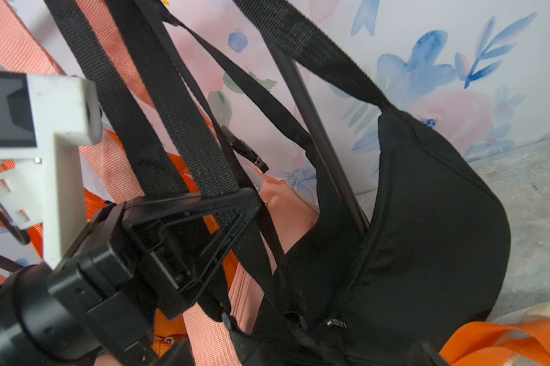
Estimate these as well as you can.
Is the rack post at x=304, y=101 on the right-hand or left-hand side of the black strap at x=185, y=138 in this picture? right
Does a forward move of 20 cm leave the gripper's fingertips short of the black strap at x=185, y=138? No.
